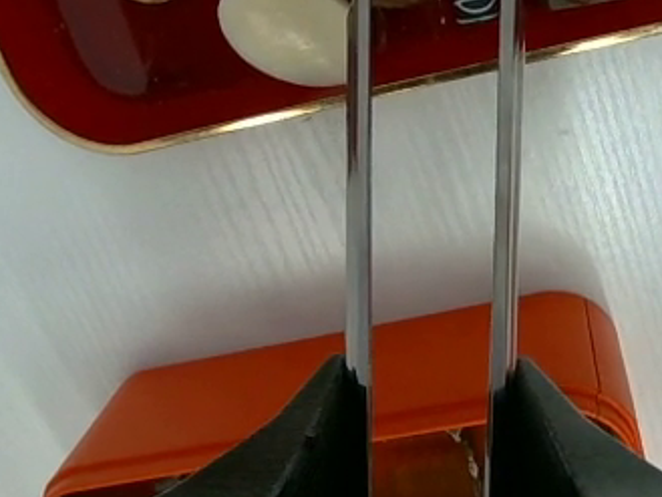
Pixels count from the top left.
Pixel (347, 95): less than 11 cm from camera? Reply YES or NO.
NO
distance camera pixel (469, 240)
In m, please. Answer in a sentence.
The camera sees pixel (469, 240) at a depth of 0.244 m.
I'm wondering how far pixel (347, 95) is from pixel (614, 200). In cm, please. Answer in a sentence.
The distance separating pixel (614, 200) and pixel (347, 95) is roughly 8.5 cm.
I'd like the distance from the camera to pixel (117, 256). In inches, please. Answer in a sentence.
Pixel (117, 256) sits 10.7 in from the camera.
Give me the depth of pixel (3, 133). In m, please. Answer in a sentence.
In camera coordinates, pixel (3, 133) has a depth of 0.261 m.
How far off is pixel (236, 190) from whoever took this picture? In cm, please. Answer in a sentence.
Along the camera's viewing axis, pixel (236, 190) is 25.3 cm out.
